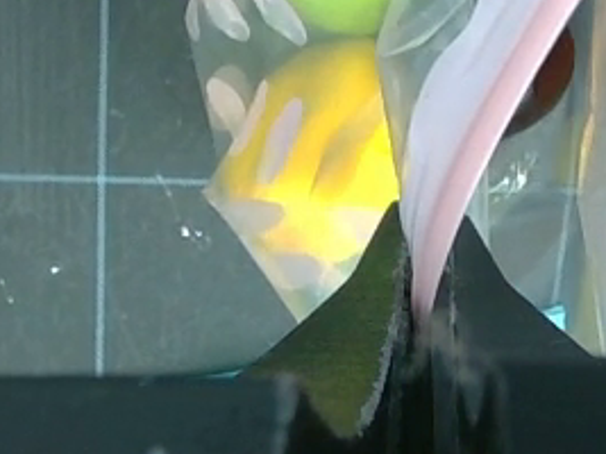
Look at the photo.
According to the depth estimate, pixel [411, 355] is 9.4 cm from the camera.
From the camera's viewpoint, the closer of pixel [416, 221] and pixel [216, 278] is pixel [416, 221].
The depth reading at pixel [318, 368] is 8.5 cm.
